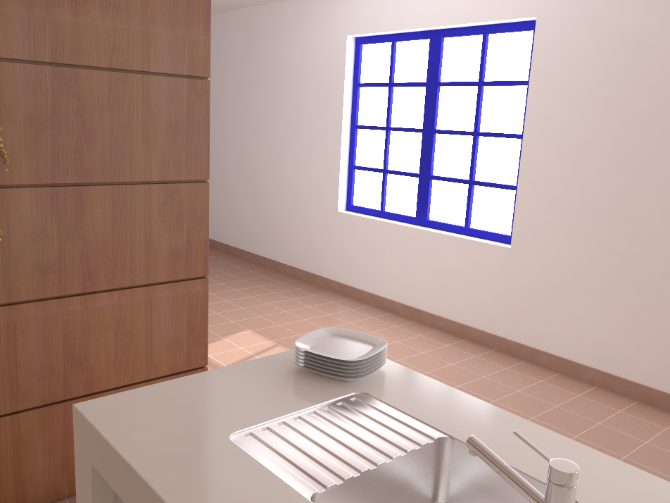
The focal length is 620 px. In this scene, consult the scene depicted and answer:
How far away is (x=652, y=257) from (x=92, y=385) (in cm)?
290

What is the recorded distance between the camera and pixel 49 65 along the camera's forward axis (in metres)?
2.06

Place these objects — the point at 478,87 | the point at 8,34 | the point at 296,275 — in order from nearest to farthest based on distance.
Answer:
the point at 8,34 < the point at 478,87 < the point at 296,275

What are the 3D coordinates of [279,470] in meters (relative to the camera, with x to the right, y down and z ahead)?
(-0.11, 0.43, 1.21)

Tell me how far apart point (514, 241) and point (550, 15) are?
4.56 ft

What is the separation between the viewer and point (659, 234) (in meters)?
3.39

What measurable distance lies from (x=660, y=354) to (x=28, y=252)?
318cm

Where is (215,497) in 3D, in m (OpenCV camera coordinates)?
(-0.21, 0.44, 1.11)

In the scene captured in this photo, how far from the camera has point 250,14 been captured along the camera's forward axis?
6031 mm

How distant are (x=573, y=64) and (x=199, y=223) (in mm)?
2450

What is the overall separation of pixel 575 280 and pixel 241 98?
152 inches

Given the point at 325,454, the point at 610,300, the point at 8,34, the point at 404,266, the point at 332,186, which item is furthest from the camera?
the point at 332,186

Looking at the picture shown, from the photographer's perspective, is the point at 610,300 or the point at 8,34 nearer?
the point at 8,34

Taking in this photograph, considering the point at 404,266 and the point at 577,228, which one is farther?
the point at 404,266

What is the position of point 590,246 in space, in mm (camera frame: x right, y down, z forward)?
(1506, -31, 3686)

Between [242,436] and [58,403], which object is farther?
[58,403]

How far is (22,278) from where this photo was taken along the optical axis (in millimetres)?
2126

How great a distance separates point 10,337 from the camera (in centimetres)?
213

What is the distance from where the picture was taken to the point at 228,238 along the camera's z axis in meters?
6.74

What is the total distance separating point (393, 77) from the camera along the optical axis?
16.0ft

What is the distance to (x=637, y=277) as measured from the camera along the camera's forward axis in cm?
350

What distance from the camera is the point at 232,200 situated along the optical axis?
260 inches

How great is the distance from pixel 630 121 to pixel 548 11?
85 cm
